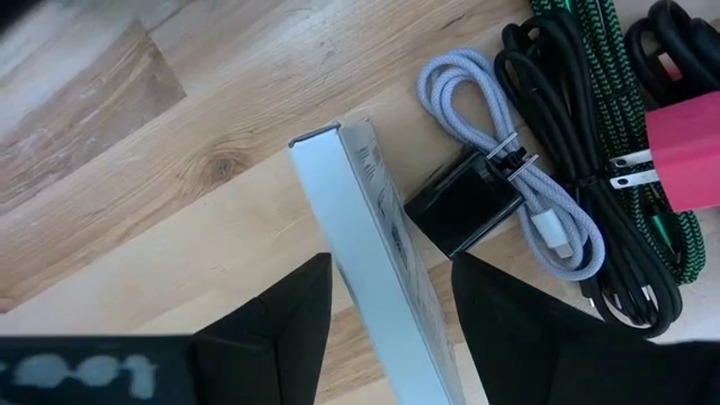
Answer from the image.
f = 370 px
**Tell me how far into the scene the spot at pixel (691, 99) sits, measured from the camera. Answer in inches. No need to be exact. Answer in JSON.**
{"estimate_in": 5}

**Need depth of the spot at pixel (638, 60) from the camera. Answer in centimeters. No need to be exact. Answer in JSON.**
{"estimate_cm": 15}

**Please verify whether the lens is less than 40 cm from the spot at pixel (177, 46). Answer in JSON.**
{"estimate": true}

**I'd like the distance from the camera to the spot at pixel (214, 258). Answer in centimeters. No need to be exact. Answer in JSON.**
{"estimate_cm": 19}

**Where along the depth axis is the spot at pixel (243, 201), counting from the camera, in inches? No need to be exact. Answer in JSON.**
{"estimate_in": 7}

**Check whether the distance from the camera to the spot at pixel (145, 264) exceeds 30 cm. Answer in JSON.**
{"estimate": false}

